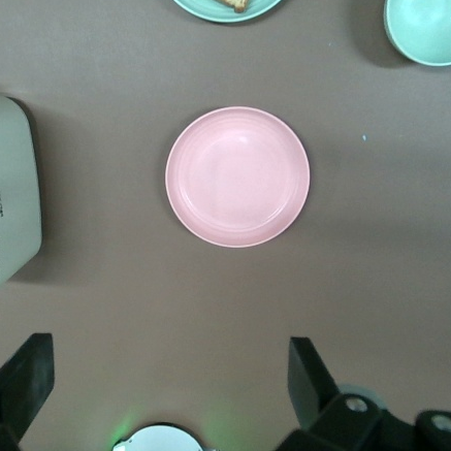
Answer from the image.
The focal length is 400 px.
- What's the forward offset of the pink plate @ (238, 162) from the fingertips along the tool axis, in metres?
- Moving straight along its axis, the tool tip reaches the level of the pink plate @ (238, 162) after 0.416m.
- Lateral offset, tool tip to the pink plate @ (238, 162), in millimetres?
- Compared with the fingertips, the pink plate @ (238, 162) sits off to the side by 69mm to the right.
